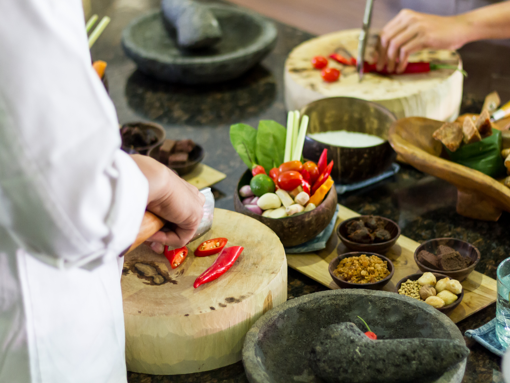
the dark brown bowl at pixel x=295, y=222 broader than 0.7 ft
no

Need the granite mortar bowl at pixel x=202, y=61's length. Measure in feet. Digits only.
1

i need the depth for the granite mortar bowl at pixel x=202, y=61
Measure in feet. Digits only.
6

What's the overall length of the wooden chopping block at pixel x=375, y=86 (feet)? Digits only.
1

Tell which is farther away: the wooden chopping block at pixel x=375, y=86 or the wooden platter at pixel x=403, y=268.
wooden chopping block

